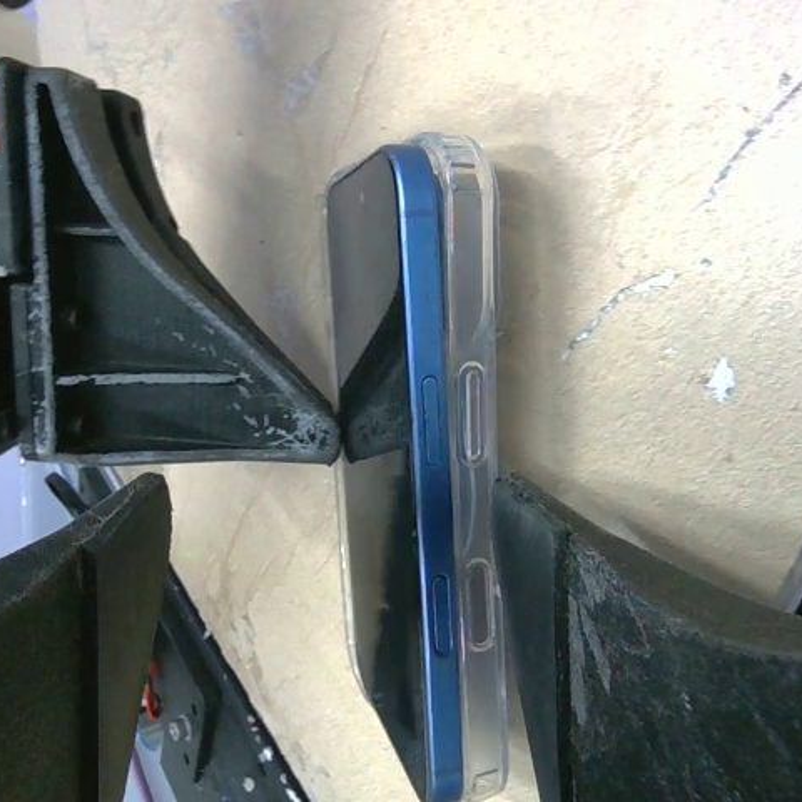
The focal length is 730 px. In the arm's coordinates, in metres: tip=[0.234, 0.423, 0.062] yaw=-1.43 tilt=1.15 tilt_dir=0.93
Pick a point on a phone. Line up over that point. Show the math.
Phone: pixel (385, 192)
Where the gripper would land: (388, 476)
Error right in the image: about 0.001 m
Error up in the image: about 0.058 m
Image right, in the arm's axes = (cos(yaw), sin(yaw)) = (cos(-1.43), sin(-1.43)) = (0.140, -0.990)
Image up, in the arm's axes = (-sin(yaw), cos(yaw)) = (0.990, 0.140)
Move = error right * image right + error up * image up = 0.001 * (0.140, -0.990) + 0.058 * (0.990, 0.140) = (0.058, 0.007) m
Goal = tip + move = (0.234, 0.423) + (0.058, 0.007) = (0.292, 0.430) m
Length of the move = sqrt(0.058^2 + 0.007^2) = 0.058 m
Lined up before the move (within 0.02 m)? 0.058 >= 0.02, so no
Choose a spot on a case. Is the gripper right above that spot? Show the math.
Case: pixel (458, 159)
Where the gripper would land: (388, 476)
Error right in the image: about 0.011 m
Error up in the image: about 0.065 m
Image right, in the arm's axes = (cos(yaw), sin(yaw)) = (cos(-1.43), sin(-1.43)) = (0.140, -0.990)
Image up, in the arm's axes = (-sin(yaw), cos(yaw)) = (0.990, 0.140)
Move = error right * image right + error up * image up = 0.011 * (0.140, -0.990) + 0.065 * (0.990, 0.140) = (0.066, -0.002) m
Goal = tip + move = (0.234, 0.423) + (0.066, -0.002) = (0.300, 0.421) m
Length of the move = sqrt(0.066^2 + (-0.002)^2) = 0.066 m
Lined up (within 0.02 m)? 0.066 >= 0.02, so no
